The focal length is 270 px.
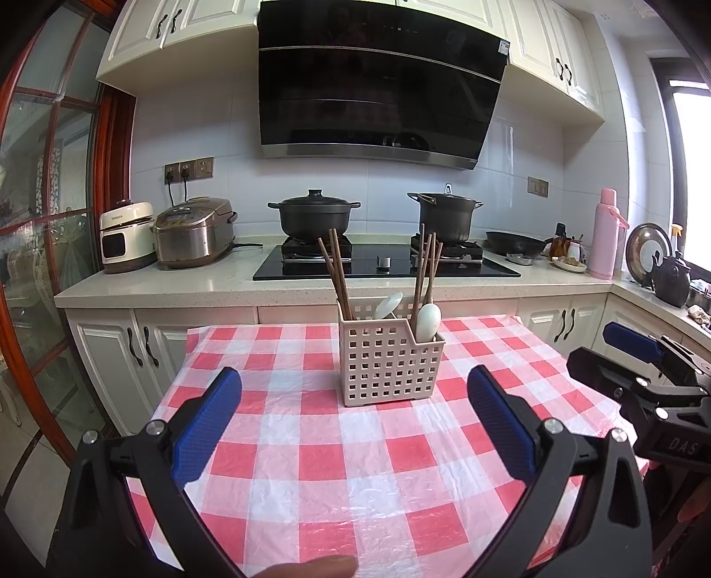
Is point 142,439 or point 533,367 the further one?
point 533,367

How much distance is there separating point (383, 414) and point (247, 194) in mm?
1041

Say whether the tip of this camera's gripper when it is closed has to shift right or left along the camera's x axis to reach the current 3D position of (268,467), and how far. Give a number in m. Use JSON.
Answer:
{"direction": "left", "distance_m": 0.105}

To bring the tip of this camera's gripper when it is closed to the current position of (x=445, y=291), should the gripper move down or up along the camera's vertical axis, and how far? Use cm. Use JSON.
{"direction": "up", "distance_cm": 3.8}

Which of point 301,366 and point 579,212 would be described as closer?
point 301,366

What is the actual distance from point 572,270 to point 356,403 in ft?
3.48

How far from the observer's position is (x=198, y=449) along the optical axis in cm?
7.1

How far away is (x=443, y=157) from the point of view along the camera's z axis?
1019mm

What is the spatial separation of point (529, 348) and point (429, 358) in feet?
1.11

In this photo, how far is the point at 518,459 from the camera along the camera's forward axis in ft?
0.21

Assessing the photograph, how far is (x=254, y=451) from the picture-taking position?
0.30 metres

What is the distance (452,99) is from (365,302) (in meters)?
0.92

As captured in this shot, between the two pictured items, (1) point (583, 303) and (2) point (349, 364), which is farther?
(1) point (583, 303)

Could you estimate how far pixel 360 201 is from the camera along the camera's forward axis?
1.14 meters

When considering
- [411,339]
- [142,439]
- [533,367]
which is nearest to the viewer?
[142,439]

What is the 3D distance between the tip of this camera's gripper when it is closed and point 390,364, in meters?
0.26

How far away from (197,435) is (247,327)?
592 millimetres

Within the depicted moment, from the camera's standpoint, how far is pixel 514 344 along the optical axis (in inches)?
22.08

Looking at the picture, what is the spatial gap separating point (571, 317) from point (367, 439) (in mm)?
951

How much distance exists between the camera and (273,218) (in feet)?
3.67

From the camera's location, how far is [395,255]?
3.028ft

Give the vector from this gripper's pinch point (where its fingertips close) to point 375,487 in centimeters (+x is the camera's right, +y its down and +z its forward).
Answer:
(2.5, 18.9, 12.7)

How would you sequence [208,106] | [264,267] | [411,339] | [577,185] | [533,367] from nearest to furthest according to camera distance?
[411,339] → [533,367] → [264,267] → [208,106] → [577,185]

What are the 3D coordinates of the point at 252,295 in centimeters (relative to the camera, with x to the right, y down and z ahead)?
(-23.2, 0.5, 59.7)

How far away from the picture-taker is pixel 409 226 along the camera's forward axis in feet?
3.97

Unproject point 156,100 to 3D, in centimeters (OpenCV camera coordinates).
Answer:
(-95.3, -92.5, 80.4)

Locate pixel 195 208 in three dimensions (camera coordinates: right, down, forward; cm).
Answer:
(-51.2, -27.1, 74.8)
